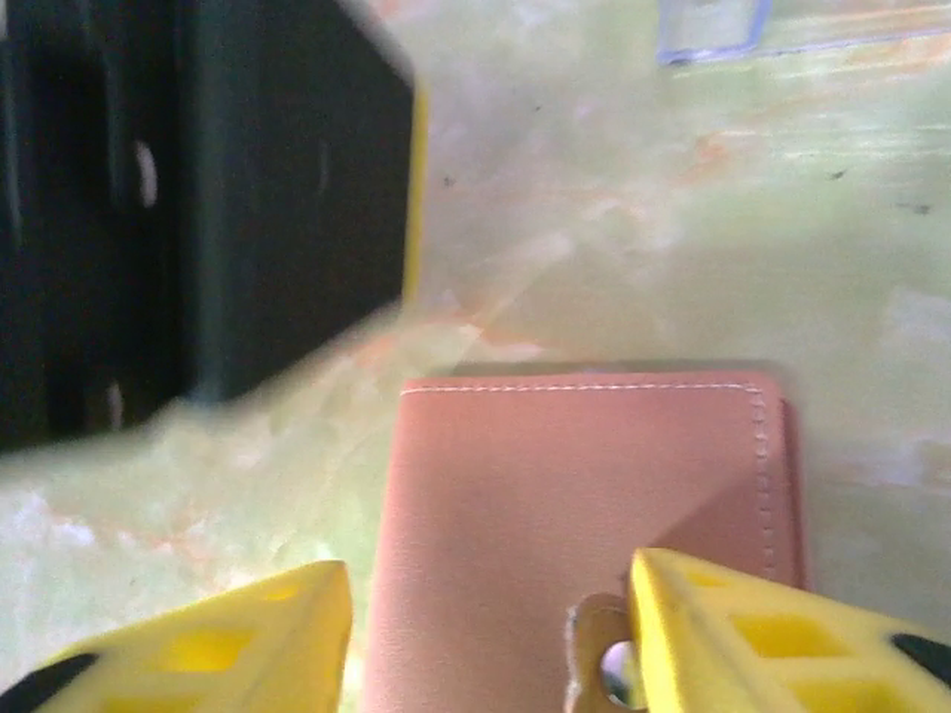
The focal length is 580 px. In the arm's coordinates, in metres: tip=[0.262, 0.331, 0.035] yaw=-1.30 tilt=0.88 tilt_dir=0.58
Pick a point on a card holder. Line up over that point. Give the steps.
Card holder: at (580, 490)
Spot straight below the gripper: (519, 584)
Offset right in the image ~ 0.013 m
Offset up in the image ~ 0.016 m
Image right, in the arm's axes = (cos(yaw), sin(yaw)) = (cos(-1.30), sin(-1.30)) = (0.267, -0.964)
Image up, in the arm's axes = (-sin(yaw), cos(yaw)) = (0.964, 0.267)
Move = offset right * image right + offset up * image up = 0.013 * (0.267, -0.964) + 0.016 * (0.964, 0.267) = (0.019, -0.008) m
Goal = tip + move = (0.262, 0.331) + (0.019, -0.008) = (0.281, 0.323) m
Length of the move = sqrt(0.019**2 + (-0.008)**2) = 0.021 m
Lined up already (within 0.02 m)? 0.021 >= 0.02, so no
